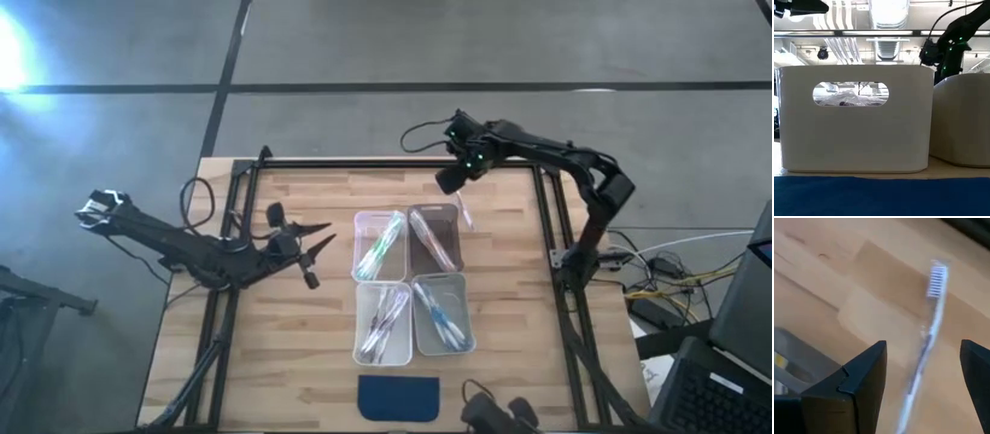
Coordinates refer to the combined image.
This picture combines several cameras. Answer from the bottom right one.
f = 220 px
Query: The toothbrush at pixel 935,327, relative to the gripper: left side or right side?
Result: right
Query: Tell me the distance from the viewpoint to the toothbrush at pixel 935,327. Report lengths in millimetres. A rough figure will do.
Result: approximately 205 millimetres
